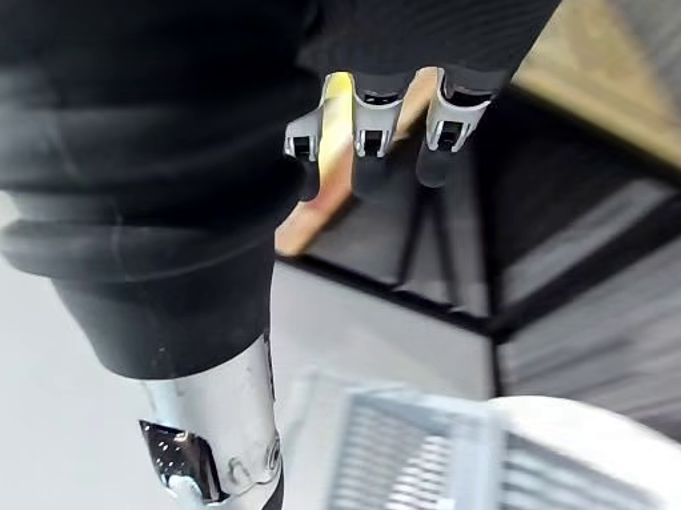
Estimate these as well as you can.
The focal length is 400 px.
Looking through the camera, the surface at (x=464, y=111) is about 14cm away.
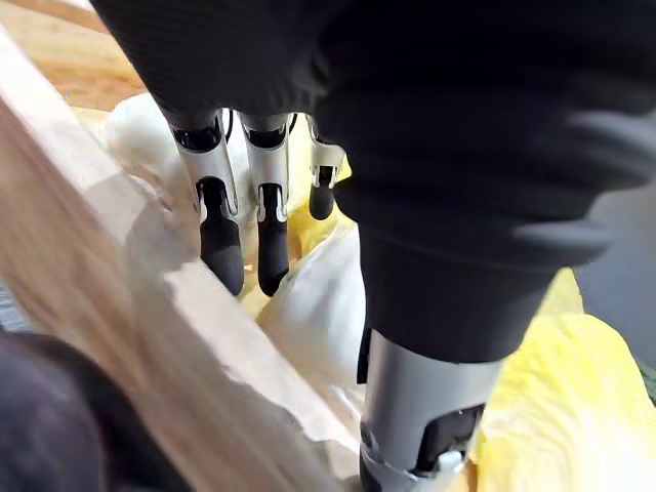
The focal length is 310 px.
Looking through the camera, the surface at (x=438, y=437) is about 7cm away.
